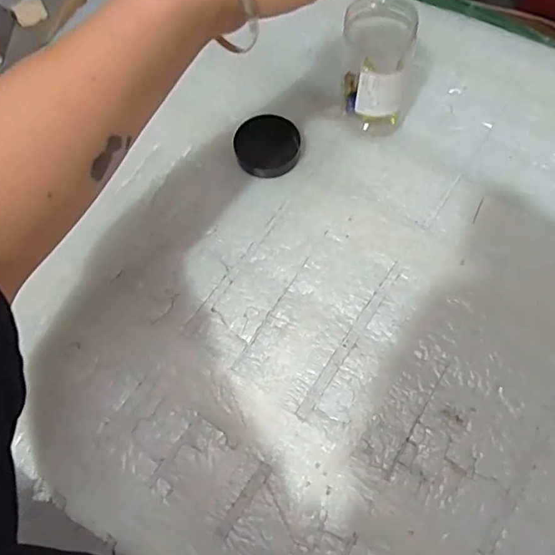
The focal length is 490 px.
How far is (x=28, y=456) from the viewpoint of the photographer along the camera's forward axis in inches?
14.46

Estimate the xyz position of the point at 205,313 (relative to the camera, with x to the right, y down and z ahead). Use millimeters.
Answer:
(-57, 30, 399)

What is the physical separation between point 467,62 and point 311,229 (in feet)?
0.782

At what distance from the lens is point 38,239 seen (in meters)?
0.272

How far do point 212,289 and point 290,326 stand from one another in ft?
0.234

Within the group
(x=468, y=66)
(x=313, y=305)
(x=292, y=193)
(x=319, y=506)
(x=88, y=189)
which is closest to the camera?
(x=88, y=189)

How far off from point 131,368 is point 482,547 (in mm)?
285

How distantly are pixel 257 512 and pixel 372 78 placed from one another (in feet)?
1.126

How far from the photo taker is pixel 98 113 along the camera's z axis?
0.264m

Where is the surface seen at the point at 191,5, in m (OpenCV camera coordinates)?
(-0.042, -0.134, 0.260)

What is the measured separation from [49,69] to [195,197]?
0.199 metres

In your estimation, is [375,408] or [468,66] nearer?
[375,408]

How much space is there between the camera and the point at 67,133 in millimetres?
260

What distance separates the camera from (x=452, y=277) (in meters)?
0.395

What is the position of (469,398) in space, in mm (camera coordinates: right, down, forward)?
(145, 91, 355)

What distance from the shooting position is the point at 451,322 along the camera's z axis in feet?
1.245

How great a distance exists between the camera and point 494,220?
0.414 meters

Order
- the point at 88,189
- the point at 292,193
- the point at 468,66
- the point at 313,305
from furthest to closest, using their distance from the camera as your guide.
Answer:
the point at 468,66 → the point at 292,193 → the point at 313,305 → the point at 88,189

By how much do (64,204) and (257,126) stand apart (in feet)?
0.754

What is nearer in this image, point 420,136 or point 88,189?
point 88,189

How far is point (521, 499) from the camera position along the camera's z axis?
325 mm

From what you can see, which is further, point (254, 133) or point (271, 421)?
point (254, 133)

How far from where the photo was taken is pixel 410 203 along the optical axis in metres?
0.428
